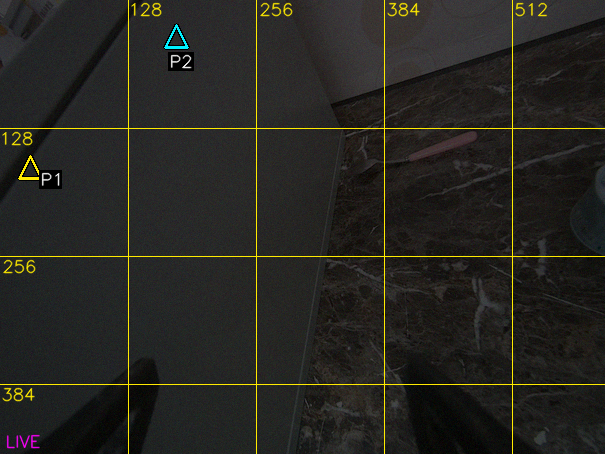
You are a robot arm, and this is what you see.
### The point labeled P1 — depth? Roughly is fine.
10 cm

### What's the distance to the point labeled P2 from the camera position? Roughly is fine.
17 cm

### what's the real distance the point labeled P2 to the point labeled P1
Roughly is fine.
13 cm

